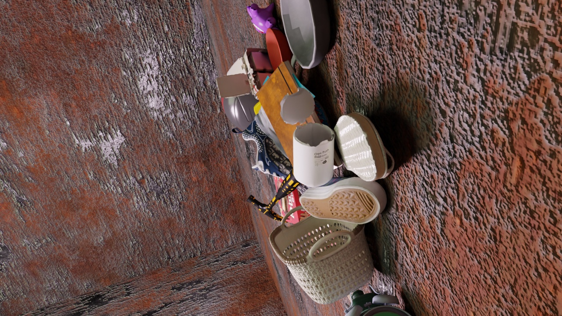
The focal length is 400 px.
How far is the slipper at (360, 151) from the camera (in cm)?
64.2
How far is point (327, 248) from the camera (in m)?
0.786
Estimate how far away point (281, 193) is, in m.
0.946
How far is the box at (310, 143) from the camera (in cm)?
73.5
